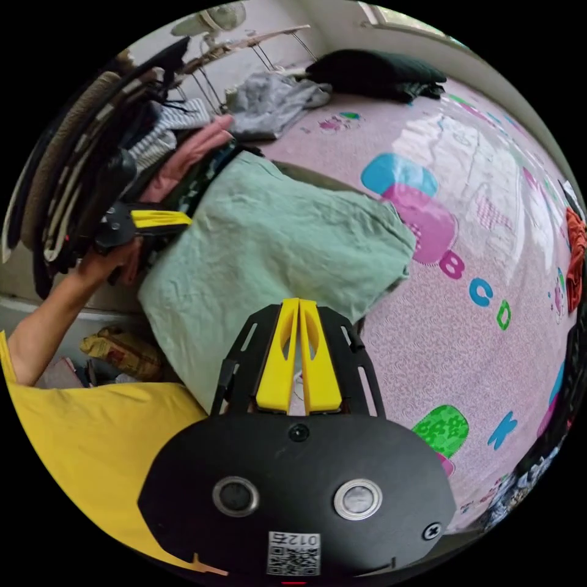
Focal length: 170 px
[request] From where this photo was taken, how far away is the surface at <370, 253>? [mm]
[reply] roughly 212mm
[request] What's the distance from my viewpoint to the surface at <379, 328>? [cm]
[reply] roughly 25.5cm
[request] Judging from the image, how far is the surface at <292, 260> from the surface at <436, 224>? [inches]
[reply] roughly 11.3in
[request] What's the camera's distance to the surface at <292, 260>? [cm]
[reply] roughly 22.0cm
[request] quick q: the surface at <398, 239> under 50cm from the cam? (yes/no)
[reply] yes
